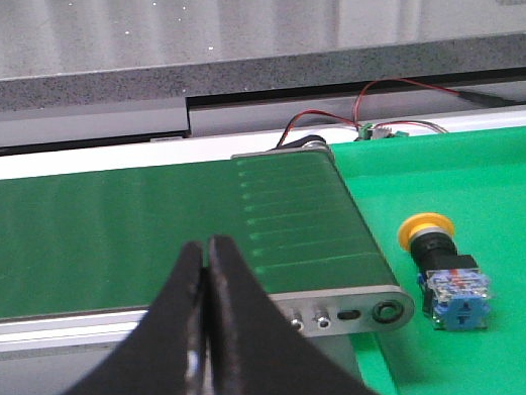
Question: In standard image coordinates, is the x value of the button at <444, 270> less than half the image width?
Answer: no

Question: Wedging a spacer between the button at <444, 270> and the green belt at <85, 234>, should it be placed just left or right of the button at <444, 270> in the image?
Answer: left

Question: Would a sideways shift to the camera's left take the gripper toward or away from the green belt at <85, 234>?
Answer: toward

